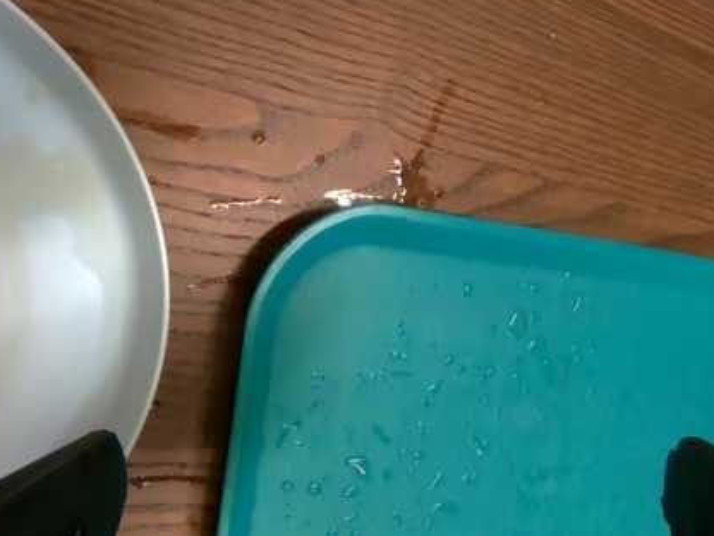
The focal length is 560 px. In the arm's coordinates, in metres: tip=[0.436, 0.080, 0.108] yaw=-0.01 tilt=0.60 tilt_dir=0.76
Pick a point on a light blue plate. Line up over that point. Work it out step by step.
Light blue plate: pixel (490, 363)
Spot straight below the gripper: (255, 346)
Error right in the image ≈ 0.103 m
Error up in the image ≈ -0.017 m
Image right, in the arm's axes = (cos(yaw), sin(yaw)) = (cos(-0.01), sin(-0.01)) = (1.000, -0.010)
Image up, in the arm's axes = (-sin(yaw), cos(yaw)) = (0.010, 1.000)
Move = error right × image right + error up × image up = 0.103 × (1.000, -0.010) + (-0.017) × (0.010, 1.000) = (0.103, -0.018) m
Goal = tip + move = (0.436, 0.080) + (0.103, -0.018) = (0.539, 0.062) m
Length of the move = √(0.103² + (-0.018)²) = 0.105 m
Already lined up (within 0.02 m)? 0.105 ≥ 0.02, so no
